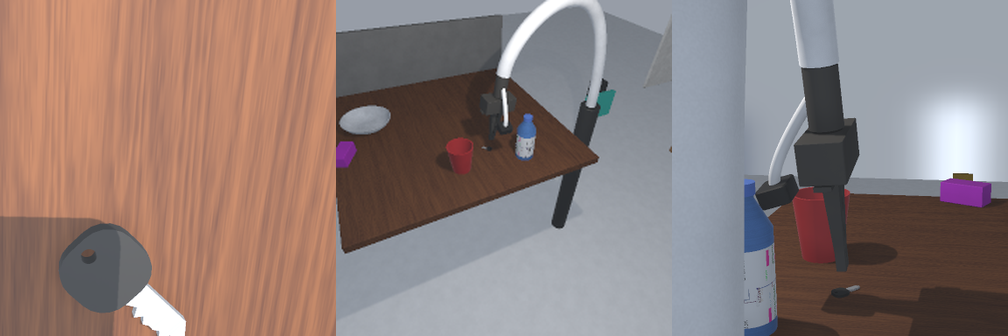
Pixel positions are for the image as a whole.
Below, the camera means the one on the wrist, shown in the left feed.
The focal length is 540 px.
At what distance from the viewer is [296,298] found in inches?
6.10

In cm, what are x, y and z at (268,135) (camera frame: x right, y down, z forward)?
(2.4, -0.8, 13.8)

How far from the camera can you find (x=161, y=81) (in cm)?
12.6

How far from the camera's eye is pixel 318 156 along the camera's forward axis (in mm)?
143

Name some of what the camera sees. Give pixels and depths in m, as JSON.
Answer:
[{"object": "key", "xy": [116, 278], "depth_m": 0.135}]

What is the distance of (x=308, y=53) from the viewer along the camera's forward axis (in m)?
0.134

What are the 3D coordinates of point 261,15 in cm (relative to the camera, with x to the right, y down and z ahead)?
(2.1, -3.5, 12.8)

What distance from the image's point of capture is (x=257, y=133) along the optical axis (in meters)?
0.137

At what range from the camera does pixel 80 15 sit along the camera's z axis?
0.117 meters

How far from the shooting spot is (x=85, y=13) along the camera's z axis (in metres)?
0.117

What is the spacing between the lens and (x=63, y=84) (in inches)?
4.74
